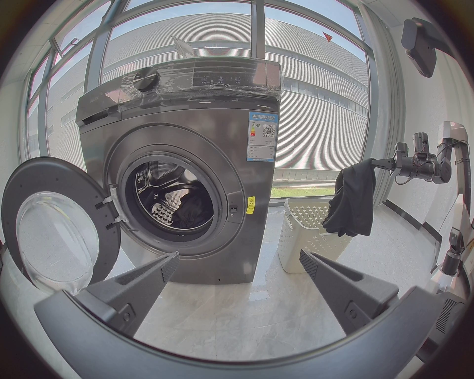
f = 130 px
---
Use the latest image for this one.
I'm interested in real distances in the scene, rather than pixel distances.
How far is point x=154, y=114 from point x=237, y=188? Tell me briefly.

Just about 0.269 m.

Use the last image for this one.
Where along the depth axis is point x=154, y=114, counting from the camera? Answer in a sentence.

I'd say 0.228 m.

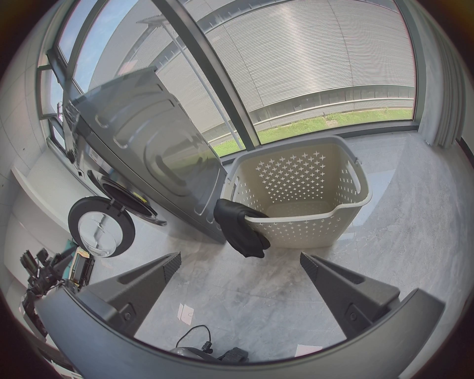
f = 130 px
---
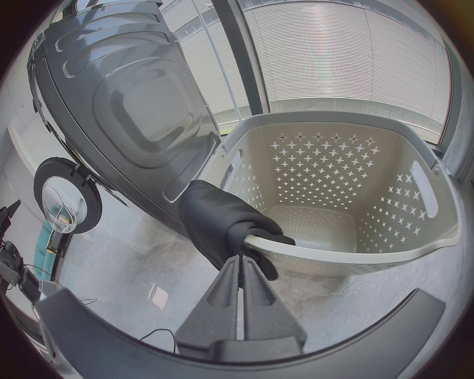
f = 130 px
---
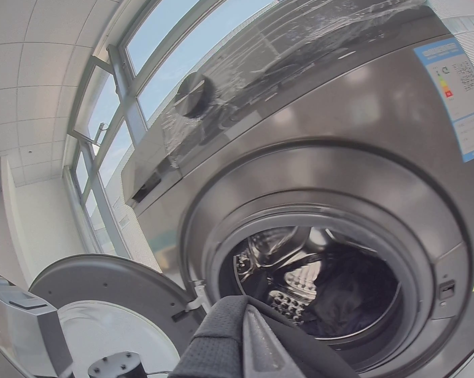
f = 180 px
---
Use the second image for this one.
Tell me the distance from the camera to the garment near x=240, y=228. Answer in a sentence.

It's 0.319 m away.

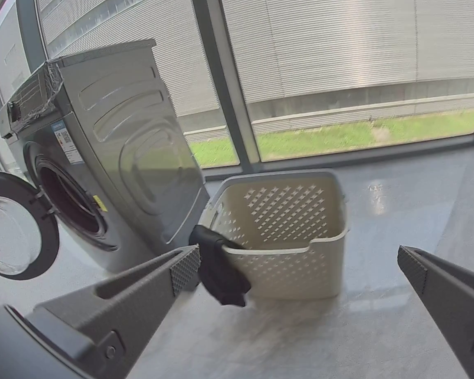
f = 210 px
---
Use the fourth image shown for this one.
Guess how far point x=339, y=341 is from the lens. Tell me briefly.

Roughly 0.230 m.

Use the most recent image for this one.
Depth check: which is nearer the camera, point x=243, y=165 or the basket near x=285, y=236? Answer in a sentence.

The basket near x=285, y=236 is nearer.

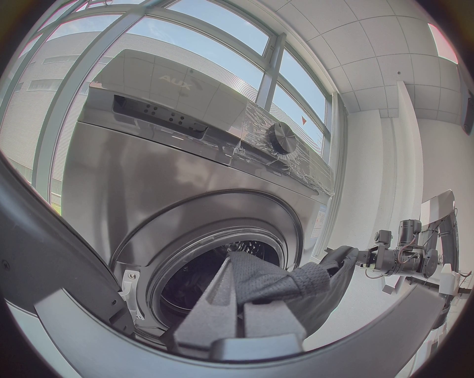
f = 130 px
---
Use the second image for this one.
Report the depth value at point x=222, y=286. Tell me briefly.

0.524 m, roughly.

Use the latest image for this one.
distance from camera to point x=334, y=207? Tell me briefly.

Somewhere near 1.716 m.

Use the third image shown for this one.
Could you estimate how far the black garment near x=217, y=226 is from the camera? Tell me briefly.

0.113 m, roughly.

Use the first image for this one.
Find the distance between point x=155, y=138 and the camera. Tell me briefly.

Approximately 0.262 m.

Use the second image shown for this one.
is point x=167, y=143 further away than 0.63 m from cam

no

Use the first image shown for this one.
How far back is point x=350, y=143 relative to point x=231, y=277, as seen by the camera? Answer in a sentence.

It's 0.600 m deeper.

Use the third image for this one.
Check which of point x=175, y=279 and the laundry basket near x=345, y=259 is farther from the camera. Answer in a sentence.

Point x=175, y=279 is the more distant one.

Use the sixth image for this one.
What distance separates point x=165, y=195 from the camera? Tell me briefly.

Close to 0.144 m.

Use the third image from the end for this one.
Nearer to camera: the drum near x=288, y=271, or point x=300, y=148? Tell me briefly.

Looks like point x=300, y=148.

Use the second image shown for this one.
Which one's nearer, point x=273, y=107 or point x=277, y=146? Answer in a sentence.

I'd say point x=277, y=146.

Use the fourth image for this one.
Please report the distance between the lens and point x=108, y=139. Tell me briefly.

Around 1.850 m.

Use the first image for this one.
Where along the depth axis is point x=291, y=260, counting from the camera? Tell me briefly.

Somewhere near 0.562 m.

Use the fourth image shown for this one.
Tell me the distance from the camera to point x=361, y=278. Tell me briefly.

0.281 m, roughly.

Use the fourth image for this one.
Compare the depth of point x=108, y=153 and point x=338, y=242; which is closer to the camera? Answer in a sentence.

The nearer one is point x=338, y=242.

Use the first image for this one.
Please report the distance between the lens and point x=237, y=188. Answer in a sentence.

The depth is 0.329 m.

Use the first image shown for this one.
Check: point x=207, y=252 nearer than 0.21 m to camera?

no

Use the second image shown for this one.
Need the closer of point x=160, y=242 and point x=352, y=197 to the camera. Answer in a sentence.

Point x=352, y=197 is closest.

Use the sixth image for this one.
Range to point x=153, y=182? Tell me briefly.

Somewhere near 0.134 m.

